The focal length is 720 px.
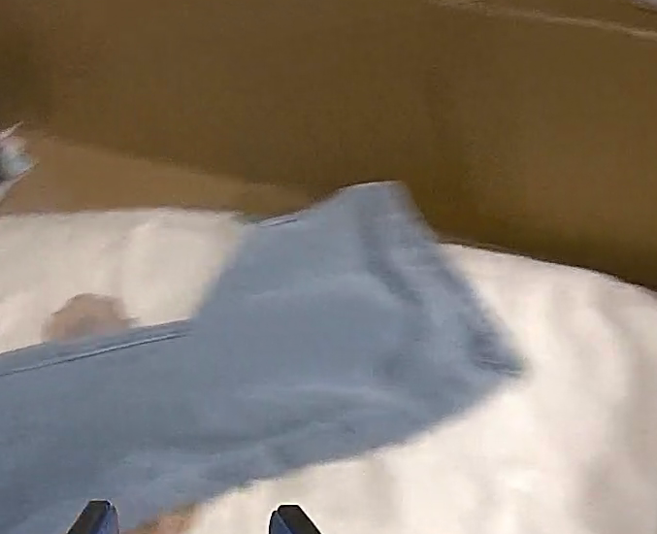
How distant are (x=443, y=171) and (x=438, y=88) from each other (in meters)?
0.070

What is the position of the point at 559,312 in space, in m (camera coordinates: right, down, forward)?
(0.165, 0.029, 0.497)

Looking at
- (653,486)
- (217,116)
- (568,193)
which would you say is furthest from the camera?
(217,116)

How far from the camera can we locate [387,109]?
0.542 m

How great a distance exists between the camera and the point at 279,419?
44.6cm

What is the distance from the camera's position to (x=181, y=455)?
0.438 meters

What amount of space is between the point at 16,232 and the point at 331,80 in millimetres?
334

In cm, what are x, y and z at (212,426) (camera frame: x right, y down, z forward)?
(-7.3, 10.0, 44.3)

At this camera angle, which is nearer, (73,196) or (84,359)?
(84,359)

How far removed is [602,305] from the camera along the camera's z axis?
48.7 centimetres

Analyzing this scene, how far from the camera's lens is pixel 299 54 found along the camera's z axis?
55.6cm

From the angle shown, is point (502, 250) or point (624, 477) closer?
point (624, 477)

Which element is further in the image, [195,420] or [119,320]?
[119,320]

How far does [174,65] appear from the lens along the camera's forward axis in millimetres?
637

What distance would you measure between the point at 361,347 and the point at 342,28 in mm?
234

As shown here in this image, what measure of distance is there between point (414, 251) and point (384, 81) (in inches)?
5.04

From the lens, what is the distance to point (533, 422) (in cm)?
44.3

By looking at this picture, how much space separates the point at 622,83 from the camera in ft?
1.330

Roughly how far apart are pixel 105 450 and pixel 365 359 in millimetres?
179

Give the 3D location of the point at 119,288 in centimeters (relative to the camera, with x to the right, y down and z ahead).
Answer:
(-17.0, 1.7, 57.6)

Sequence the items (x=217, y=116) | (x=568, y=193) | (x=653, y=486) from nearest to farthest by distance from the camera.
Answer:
1. (x=653, y=486)
2. (x=568, y=193)
3. (x=217, y=116)

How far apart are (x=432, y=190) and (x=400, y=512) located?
0.259 metres

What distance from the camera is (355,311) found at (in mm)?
484
